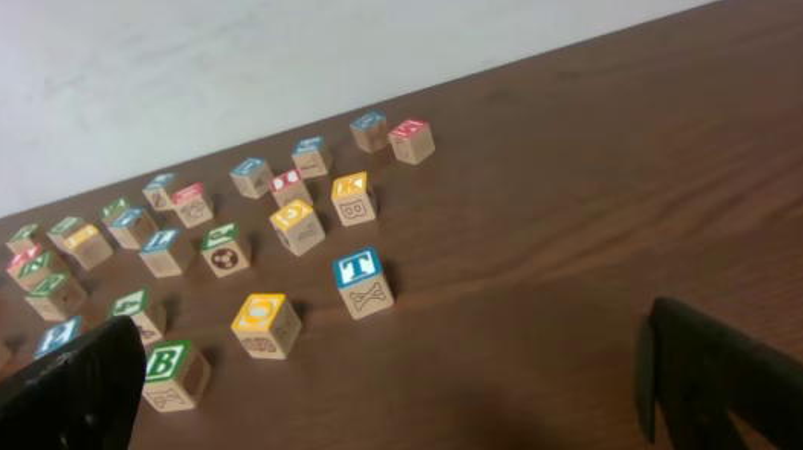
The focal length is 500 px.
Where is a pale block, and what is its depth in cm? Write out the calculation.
Location: (177, 366)
Endpoints: (171, 410), (182, 341)
Size in pixels = √((182 - 171)² + (410 - 341)²) = 70 px
Real size ≈ 4.2 cm
Distance from the camera = focal length · real size / size in pixels = 500 · 4.2 / 70 = 30.0 cm
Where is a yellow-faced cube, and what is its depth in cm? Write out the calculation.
Location: (266, 327)
Endpoints: (252, 356), (283, 294)
Size in pixels = √((283 - 252)² + (356 - 294)²) = 69 px
Real size ≈ 4.5 cm
Distance from the camera = focal length · real size / size in pixels = 500 · 4.5 / 69 = 32.6 cm
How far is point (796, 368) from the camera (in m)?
0.065
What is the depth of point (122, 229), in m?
0.485
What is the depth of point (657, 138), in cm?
39.3
